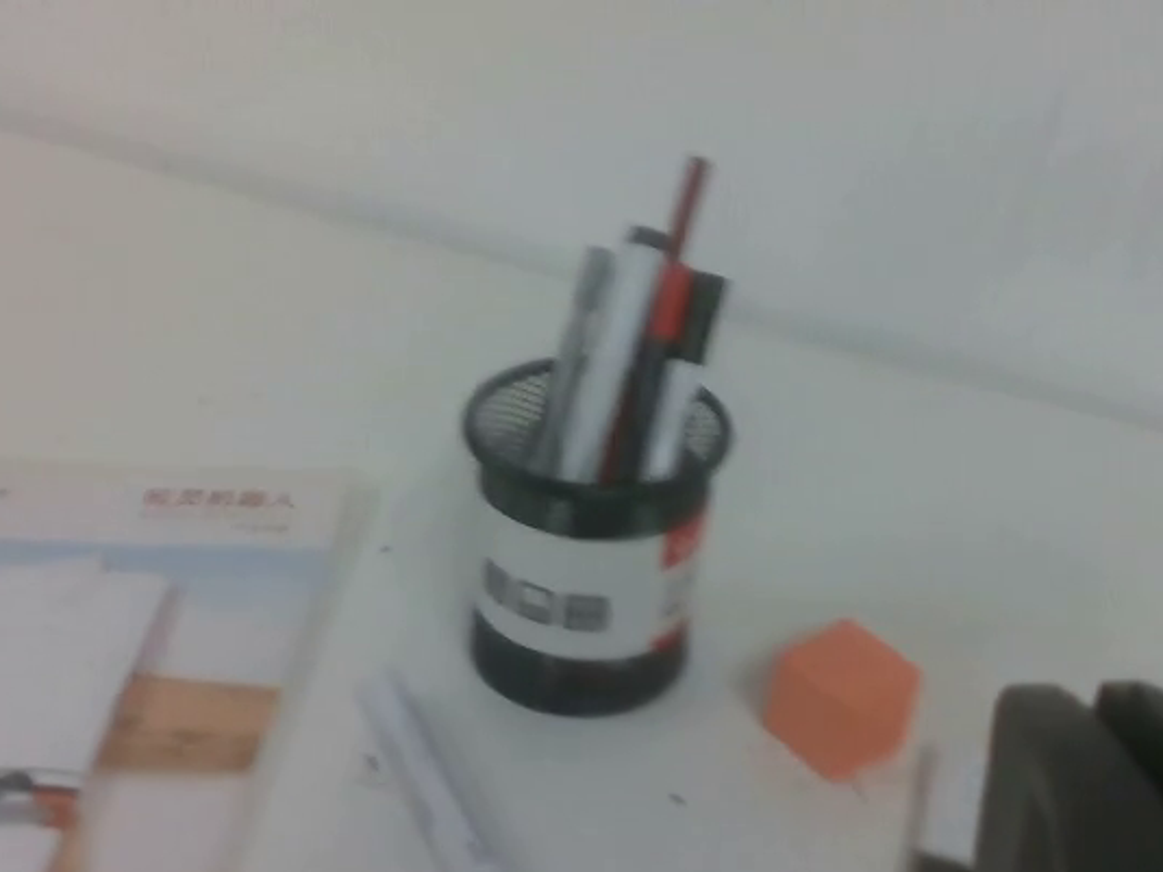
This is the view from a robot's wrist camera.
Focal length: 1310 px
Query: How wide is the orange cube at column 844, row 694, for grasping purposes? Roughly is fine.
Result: approx. 5 centimetres
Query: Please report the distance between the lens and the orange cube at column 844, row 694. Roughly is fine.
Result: approx. 44 centimetres
